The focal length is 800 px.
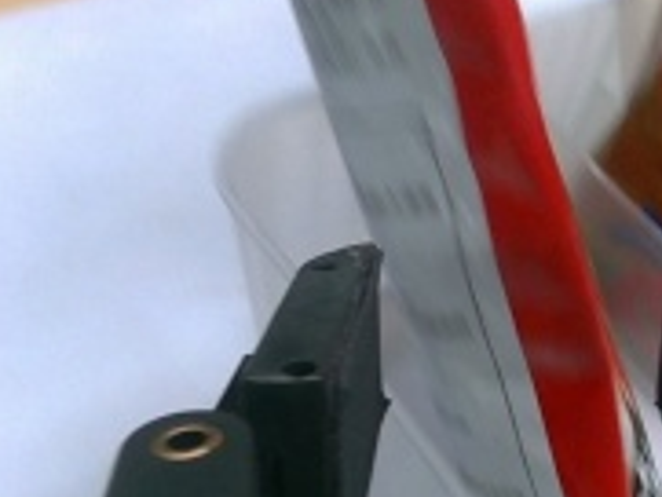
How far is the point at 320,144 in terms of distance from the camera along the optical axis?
0.226 metres

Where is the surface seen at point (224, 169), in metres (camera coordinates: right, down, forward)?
(-0.024, -0.018, 0.193)

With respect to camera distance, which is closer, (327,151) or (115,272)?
(327,151)

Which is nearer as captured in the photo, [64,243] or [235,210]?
[235,210]

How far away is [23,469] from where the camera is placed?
0.785 ft

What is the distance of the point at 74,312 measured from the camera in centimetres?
27.1

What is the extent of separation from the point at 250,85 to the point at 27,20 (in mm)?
99

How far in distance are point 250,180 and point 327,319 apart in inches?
4.92

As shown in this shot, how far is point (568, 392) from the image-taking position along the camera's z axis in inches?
4.58

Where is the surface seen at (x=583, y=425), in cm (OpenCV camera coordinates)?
(3.5, 2.5, 10.7)

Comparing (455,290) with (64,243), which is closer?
(455,290)

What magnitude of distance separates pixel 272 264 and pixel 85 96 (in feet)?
0.594

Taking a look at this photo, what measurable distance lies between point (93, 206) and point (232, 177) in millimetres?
121

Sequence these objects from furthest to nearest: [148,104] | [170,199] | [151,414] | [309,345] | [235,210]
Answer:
[148,104] > [170,199] > [151,414] > [235,210] > [309,345]

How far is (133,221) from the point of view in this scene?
0.296 m

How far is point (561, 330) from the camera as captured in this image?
0.364 feet

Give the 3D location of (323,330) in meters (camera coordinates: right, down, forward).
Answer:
(-0.001, 0.008, 0.083)

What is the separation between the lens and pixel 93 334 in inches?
10.53

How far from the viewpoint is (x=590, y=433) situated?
0.107m

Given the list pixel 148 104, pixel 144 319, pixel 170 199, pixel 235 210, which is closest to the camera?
pixel 235 210

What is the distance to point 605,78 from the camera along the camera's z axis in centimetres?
26.5

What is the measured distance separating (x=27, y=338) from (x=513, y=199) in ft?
0.664

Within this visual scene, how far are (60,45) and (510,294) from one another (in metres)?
0.288
